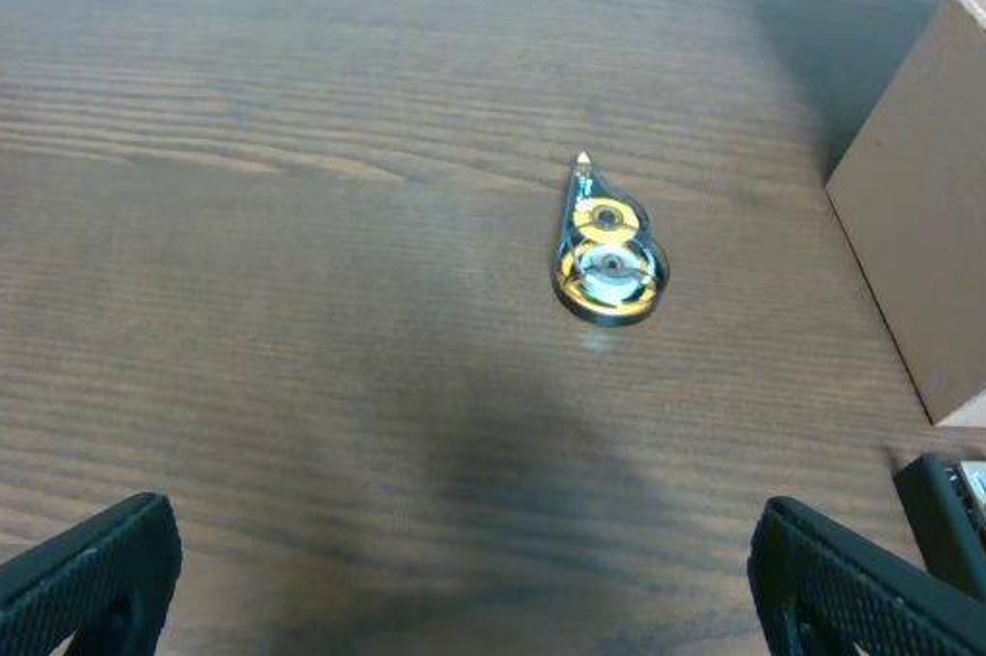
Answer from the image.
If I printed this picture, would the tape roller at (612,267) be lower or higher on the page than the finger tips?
The tape roller at (612,267) is higher in the picture.
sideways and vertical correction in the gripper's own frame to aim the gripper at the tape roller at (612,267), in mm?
You'd move 63 mm right and 26 mm down.
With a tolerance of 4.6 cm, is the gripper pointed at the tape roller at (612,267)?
no
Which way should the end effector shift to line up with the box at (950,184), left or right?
Right, I think.
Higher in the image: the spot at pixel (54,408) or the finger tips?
In the image, the spot at pixel (54,408) appears higher than the finger tips.
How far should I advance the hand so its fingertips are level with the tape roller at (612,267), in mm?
About 169 mm, forward only.
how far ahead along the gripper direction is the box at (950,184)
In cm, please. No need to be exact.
I'd say 15 cm.
